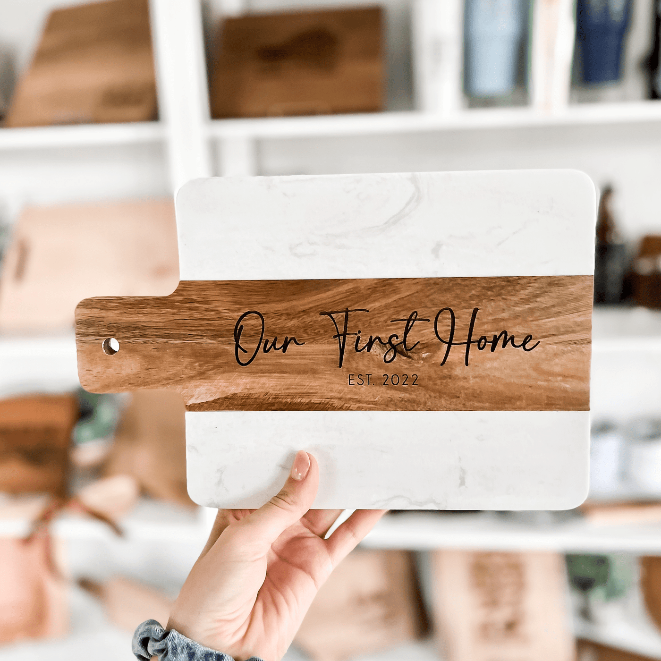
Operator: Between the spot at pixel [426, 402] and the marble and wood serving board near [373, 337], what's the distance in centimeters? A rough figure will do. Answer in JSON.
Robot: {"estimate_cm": 5}
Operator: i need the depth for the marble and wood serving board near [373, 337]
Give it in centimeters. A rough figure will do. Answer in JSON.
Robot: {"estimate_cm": 43}
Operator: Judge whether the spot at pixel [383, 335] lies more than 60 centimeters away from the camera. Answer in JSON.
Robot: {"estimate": false}
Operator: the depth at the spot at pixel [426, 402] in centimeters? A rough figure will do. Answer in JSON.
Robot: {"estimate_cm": 43}
